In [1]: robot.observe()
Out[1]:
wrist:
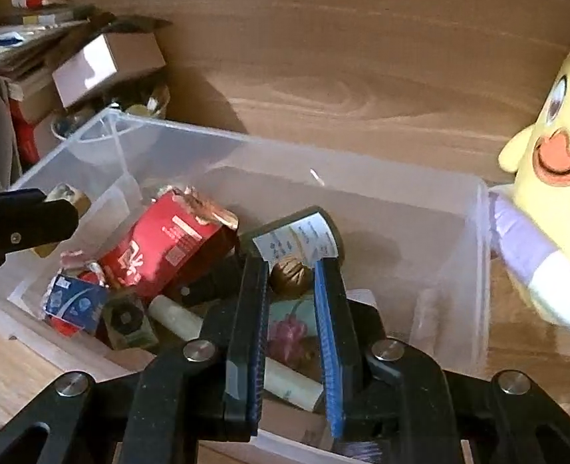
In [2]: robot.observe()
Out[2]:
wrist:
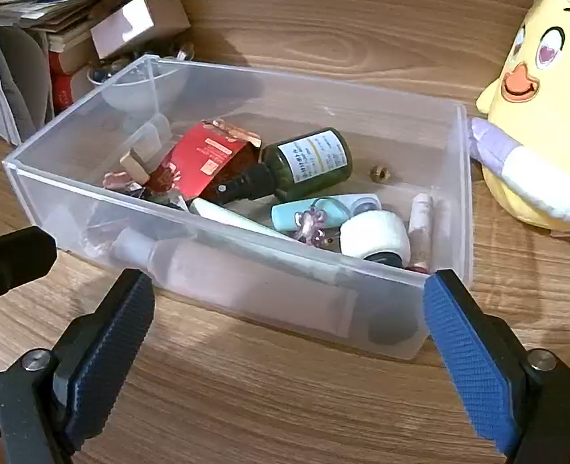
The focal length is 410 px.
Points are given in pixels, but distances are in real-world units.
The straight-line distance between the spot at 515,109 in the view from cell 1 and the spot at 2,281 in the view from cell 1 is 37.7 centimetres.
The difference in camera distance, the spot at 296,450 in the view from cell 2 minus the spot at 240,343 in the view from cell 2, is -4.4 centimetres.
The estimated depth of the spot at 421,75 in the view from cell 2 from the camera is 35.2 centimetres.
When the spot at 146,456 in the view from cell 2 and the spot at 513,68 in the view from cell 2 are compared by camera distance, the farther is the spot at 513,68 in the view from cell 2.
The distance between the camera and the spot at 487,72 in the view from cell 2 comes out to 32.7 centimetres.
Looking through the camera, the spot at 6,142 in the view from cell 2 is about 36.3 centimetres away.
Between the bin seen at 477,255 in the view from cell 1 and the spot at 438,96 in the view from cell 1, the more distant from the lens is the spot at 438,96 in the view from cell 1.
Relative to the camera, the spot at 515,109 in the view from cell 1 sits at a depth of 26.9 centimetres.
